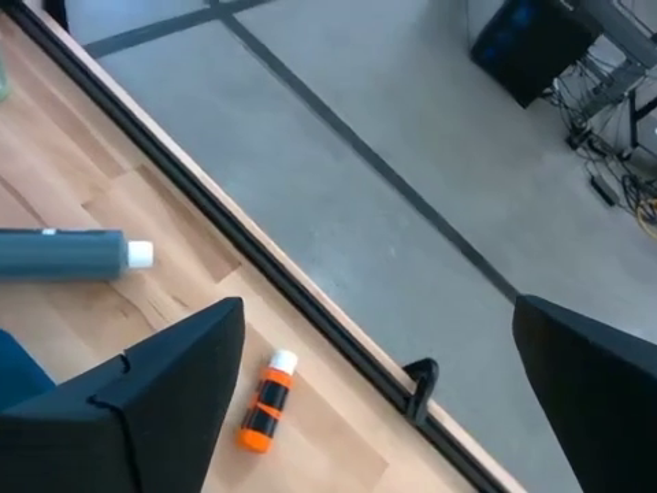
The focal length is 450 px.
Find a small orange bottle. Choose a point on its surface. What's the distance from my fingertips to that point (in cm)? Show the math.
Where the fingertips would meet: at (391, 318), depth ≈ 10.9 cm
Small orange bottle: at (263, 401), depth ≈ 43.7 cm
Ahead = object depth - fingertip depth = 43.7 - 10.9 = 32.8 cm
Right of the fingertips ≈ -9.4 cm
Down from the fingertips ≈ 13.8 cm
Total distance = √(ahead² + right² + down²) = √(32.8² + (-9.4)² + 13.8²) = 36.8 cm
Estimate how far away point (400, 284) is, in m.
1.673
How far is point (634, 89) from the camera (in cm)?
287.2
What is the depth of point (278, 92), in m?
1.876
